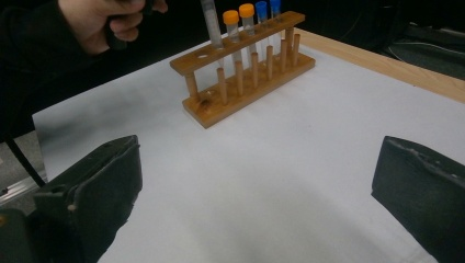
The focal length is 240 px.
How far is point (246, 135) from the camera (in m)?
0.330
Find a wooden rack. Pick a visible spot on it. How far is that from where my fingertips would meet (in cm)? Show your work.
Where the fingertips would meet: at (250, 145), depth ≈ 11.2 cm
Wooden rack: at (212, 103), depth ≈ 36.4 cm
Ahead = object depth − fingertip depth = 36.4 − 11.2 = 25.2 cm
Right of the fingertips ≈ -3.9 cm
Down from the fingertips ≈ -4.9 cm
Distance = √(ahead² + right² + down²) = √(25.2² + (-3.9)² + (-4.9)²) = 26.0 cm
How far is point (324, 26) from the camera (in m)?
1.475
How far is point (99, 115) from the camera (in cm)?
39.9
